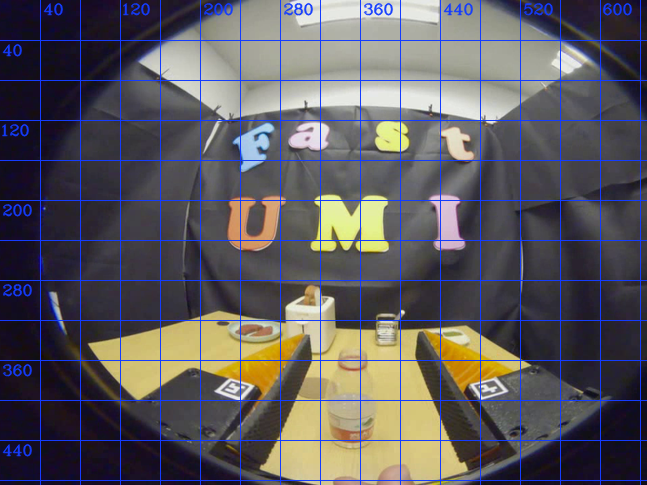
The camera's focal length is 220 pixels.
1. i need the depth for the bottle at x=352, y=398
6.9 inches.
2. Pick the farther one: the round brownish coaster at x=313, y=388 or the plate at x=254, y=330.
The plate.
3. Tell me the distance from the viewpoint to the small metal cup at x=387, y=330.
25.4 inches.
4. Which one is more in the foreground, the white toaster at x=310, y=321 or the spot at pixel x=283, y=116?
The white toaster at x=310, y=321.
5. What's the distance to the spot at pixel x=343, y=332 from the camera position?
29.5 inches.
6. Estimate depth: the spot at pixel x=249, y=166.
46.7 inches.
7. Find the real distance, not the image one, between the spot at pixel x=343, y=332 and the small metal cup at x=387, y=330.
7.0 inches.
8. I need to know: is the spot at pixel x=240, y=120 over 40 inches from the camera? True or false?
True.
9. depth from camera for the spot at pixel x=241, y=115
57.4 inches.
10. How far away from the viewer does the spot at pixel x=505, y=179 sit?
33.4 inches.
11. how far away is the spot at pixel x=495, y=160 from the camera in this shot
35.0 inches.
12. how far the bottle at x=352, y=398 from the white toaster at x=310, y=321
16.1 inches.
